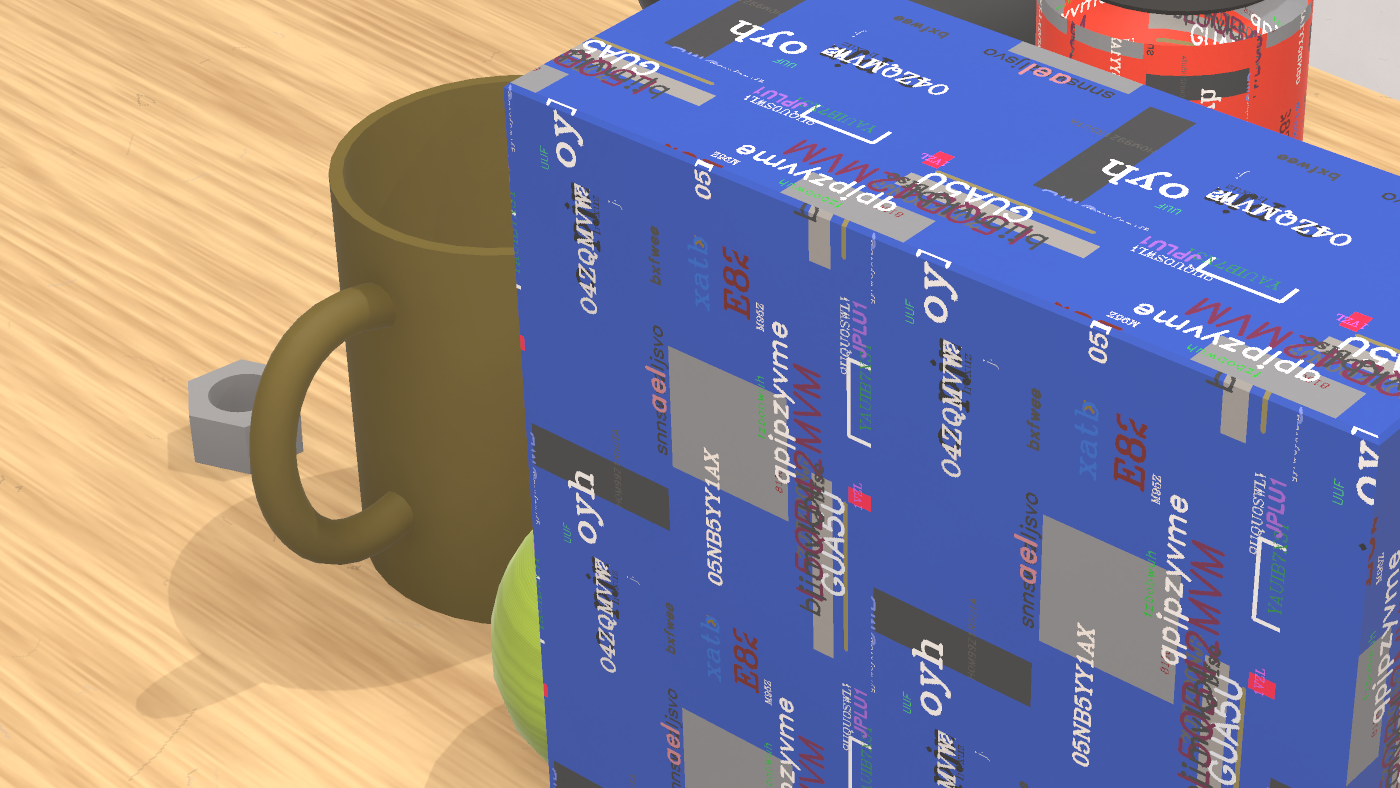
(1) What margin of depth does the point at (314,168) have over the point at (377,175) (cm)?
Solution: About 17.0 centimeters.
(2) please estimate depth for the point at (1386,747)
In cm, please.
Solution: About 49.7 centimeters.
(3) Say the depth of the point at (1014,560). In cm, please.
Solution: About 51.6 centimeters.
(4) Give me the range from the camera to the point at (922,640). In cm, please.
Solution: About 53.8 centimeters.
